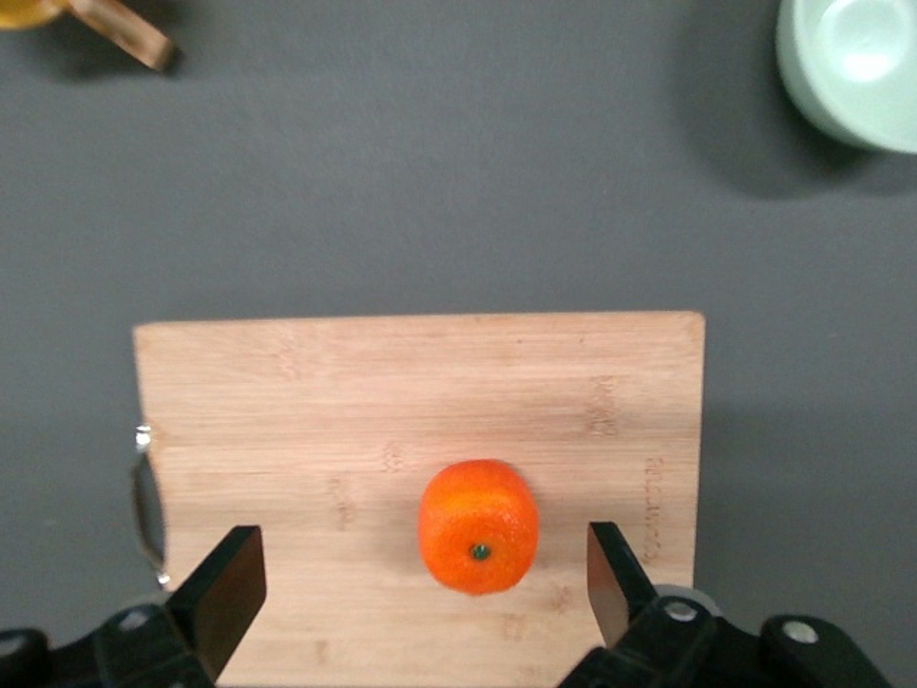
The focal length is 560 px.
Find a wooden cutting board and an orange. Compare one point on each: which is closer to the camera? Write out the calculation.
Wooden cutting board: at (301, 429), depth: about 33.3 cm
Orange: at (479, 509), depth: about 28.3 cm
Compare the depths: 28.3 < 33.3
Answer: orange
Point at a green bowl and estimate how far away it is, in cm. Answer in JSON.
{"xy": [846, 50], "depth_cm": 29.0}
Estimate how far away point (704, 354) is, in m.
0.33
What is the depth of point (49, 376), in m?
0.34
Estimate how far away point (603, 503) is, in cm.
33.3
